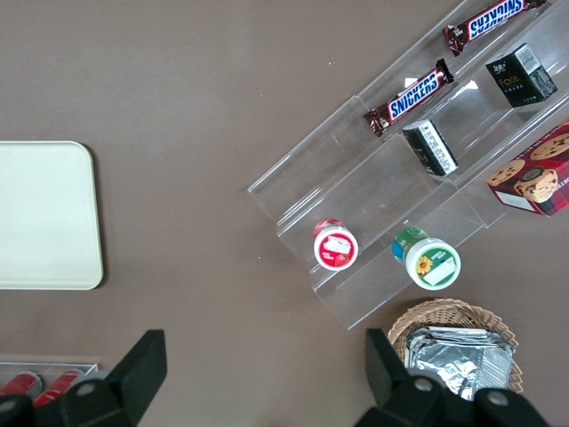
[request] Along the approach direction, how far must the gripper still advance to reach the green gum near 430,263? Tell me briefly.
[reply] Estimated 207 millimetres.
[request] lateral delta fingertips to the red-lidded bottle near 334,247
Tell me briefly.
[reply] 65 millimetres to the right, roughly.
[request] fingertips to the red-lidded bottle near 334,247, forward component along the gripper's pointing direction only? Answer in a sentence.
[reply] I'd say 269 millimetres.
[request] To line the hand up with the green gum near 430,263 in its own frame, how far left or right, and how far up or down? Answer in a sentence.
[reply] To center the green gum near 430,263 on the tool axis, the gripper moves 160 millimetres to the right and 26 millimetres down.
